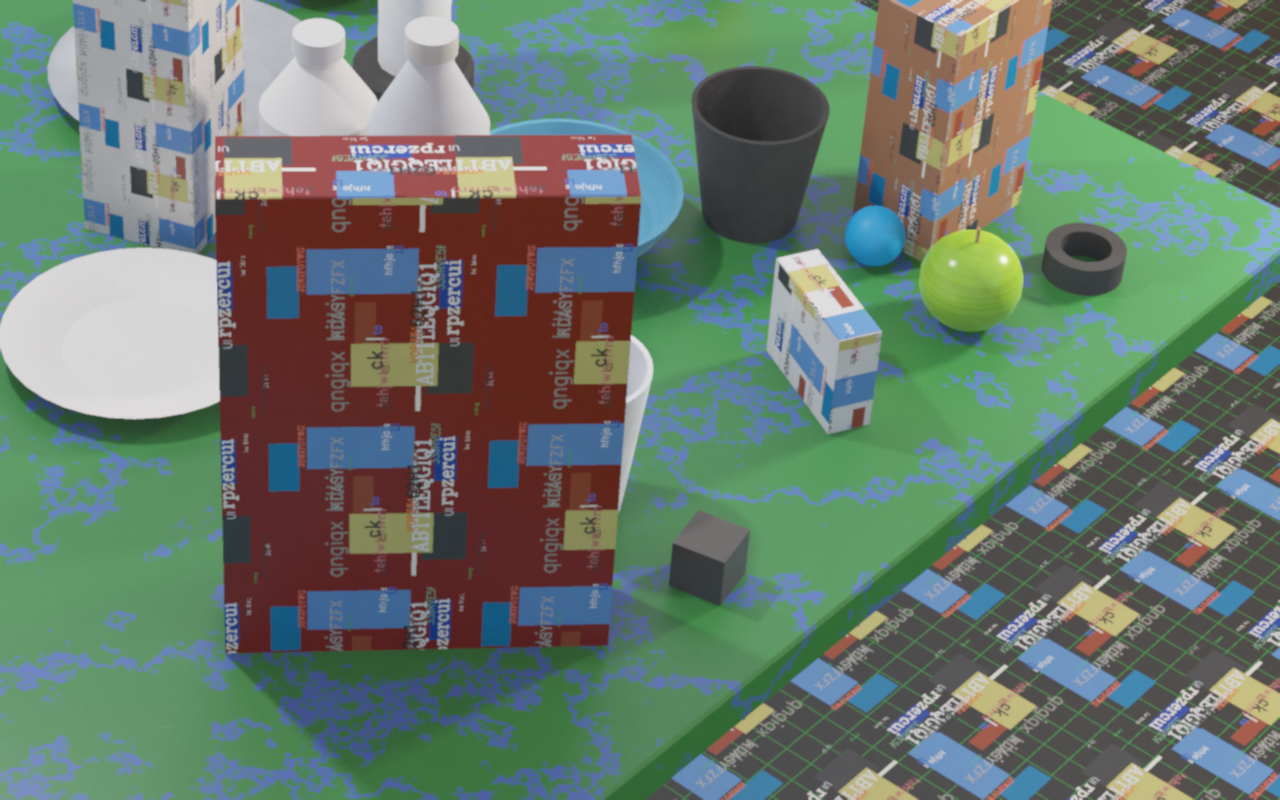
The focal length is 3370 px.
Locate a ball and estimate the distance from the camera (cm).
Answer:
[875, 235], 205.7 cm

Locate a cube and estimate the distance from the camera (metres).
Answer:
[709,557], 1.816 metres

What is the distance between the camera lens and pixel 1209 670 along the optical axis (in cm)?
276.6

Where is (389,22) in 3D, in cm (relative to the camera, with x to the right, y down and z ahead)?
(-15.8, -23.9, 212.9)

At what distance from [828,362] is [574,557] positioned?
244 mm

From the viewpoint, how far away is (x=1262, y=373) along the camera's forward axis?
3079 mm

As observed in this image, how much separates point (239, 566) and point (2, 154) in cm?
48.7

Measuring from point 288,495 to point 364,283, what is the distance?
140 millimetres

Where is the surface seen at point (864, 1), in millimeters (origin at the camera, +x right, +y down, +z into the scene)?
(235, -418, 3530)

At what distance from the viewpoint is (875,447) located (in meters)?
1.946

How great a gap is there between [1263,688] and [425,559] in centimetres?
118.9

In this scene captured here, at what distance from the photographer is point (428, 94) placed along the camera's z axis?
1.893m

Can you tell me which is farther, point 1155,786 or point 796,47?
point 1155,786

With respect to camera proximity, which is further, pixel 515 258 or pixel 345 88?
pixel 345 88

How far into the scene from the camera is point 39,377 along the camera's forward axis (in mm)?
1929

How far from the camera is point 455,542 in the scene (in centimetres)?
174.5

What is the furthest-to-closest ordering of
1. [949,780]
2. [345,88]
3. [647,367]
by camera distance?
[949,780]
[345,88]
[647,367]

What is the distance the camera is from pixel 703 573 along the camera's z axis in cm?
182.5

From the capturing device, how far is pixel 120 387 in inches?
76.40
